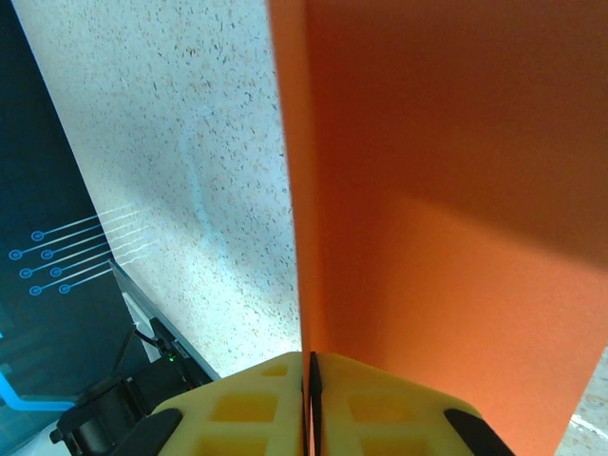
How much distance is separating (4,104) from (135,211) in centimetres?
33.9

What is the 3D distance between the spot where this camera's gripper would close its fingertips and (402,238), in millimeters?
58

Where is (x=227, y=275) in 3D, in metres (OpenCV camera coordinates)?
(-0.056, 0.031, 0.269)

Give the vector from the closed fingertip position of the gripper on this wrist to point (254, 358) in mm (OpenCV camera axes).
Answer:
(-42, 67, 203)

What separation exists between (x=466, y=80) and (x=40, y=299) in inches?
30.27

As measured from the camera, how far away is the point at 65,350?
70.1 cm

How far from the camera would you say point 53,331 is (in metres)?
0.677

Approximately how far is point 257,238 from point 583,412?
15.8 cm

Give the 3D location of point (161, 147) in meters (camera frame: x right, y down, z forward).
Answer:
(-0.104, -0.061, 0.270)

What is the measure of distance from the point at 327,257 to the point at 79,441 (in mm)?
402

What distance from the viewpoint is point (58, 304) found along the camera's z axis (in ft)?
2.198

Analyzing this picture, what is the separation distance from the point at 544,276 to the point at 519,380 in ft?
0.127

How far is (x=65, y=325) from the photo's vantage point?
0.688m

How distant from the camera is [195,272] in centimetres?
32.6

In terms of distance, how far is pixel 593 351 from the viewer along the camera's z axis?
9.5cm

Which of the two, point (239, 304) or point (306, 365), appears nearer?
point (306, 365)

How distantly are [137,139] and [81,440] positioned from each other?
1.080 ft

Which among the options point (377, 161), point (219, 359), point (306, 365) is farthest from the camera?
point (219, 359)

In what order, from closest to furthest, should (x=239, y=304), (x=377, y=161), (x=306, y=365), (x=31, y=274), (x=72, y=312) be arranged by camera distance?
(x=306, y=365) < (x=377, y=161) < (x=239, y=304) < (x=31, y=274) < (x=72, y=312)

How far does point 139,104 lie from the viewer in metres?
0.270

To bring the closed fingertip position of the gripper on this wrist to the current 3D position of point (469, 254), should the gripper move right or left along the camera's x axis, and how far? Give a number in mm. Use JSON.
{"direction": "right", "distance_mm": 48}

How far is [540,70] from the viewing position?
0.081 metres

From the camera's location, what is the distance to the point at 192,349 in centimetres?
45.4

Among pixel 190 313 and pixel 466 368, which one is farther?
pixel 190 313

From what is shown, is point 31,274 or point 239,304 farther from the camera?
point 31,274

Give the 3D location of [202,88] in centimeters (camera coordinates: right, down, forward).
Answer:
(-5.3, -7.5, 19.3)

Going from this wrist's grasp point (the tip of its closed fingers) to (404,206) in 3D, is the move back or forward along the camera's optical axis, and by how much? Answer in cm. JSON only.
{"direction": "forward", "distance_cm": 3.0}
